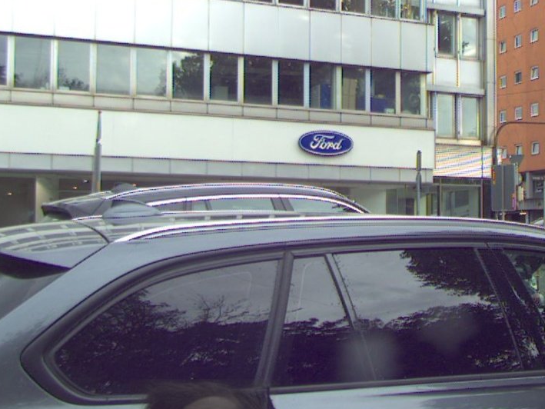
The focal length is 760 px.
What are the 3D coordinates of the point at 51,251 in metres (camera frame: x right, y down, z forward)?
(-0.56, 0.11, 1.96)

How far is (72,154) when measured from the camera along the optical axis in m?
24.3

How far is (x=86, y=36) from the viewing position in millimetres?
24727

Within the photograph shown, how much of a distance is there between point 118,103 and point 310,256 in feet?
76.3

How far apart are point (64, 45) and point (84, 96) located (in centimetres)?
420

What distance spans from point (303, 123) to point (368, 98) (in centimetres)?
313

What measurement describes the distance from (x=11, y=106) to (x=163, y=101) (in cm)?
474

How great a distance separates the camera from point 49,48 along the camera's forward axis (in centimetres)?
2434

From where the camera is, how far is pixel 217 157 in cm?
2587

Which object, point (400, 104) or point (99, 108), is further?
point (400, 104)

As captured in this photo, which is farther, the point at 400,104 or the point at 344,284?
the point at 400,104

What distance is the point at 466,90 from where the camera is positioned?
33.6 m

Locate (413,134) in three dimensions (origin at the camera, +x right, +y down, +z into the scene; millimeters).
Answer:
(5369, -2559, 28455)

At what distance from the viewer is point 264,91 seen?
1197 inches

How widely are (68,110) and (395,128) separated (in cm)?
1174

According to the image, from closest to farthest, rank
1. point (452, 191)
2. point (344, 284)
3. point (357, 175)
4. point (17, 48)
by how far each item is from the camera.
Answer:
1. point (344, 284)
2. point (17, 48)
3. point (357, 175)
4. point (452, 191)

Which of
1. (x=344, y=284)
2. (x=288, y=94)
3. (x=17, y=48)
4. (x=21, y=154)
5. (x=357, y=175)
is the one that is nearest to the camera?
(x=344, y=284)

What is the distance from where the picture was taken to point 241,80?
3146cm

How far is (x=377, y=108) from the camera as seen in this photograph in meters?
28.0

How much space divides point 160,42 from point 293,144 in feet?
18.5

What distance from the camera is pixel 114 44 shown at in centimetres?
2780

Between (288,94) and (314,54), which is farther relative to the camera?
(288,94)

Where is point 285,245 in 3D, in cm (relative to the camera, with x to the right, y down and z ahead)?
(4, 11, 217)
